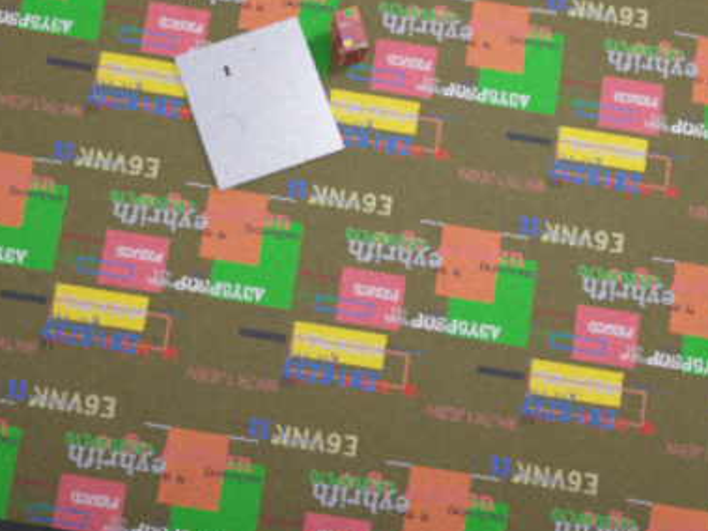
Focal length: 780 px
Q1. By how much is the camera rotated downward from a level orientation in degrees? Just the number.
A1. 83

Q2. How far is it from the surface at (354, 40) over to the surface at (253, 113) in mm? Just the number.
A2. 171

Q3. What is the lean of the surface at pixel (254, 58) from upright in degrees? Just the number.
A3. 90

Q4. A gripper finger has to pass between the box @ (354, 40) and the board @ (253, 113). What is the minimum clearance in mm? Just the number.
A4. 35

